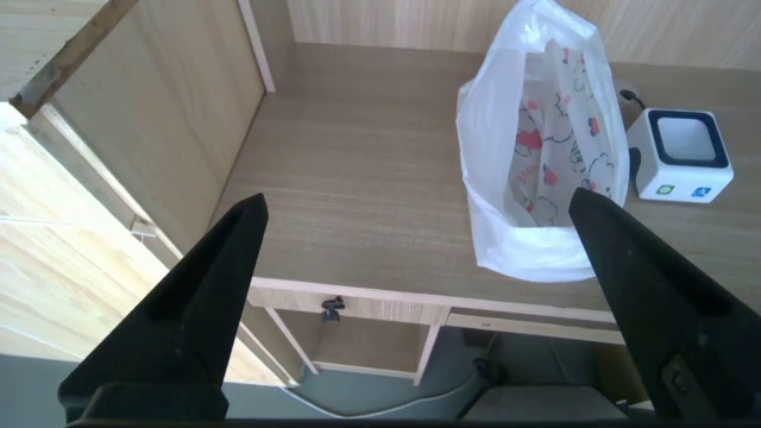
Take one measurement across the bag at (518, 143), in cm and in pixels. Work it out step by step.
Physical size: about 16.5 cm
Opposite edges: (461, 150), (624, 131)
Size in the image = sqrt((624 - 461)^2 + (150 - 131)^2) = 164 px
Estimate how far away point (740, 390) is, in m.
0.068
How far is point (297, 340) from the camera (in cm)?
80.3
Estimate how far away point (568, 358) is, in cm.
105.6
